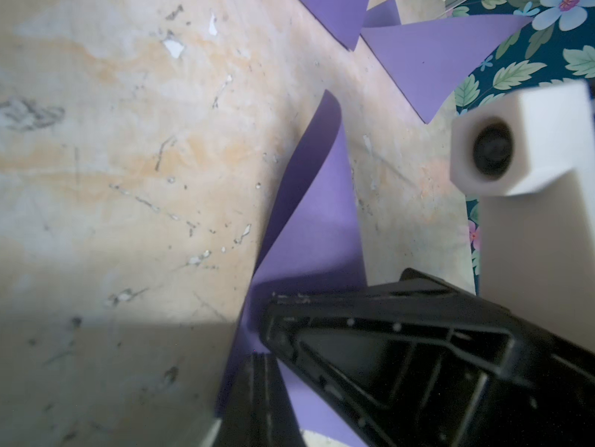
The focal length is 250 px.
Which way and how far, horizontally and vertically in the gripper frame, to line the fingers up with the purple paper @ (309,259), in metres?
You'd move 0.021 m to the right and 0.023 m up.
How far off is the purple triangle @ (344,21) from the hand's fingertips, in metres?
Distance is 0.208 m.
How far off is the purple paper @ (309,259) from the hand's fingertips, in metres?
Distance is 0.045 m.
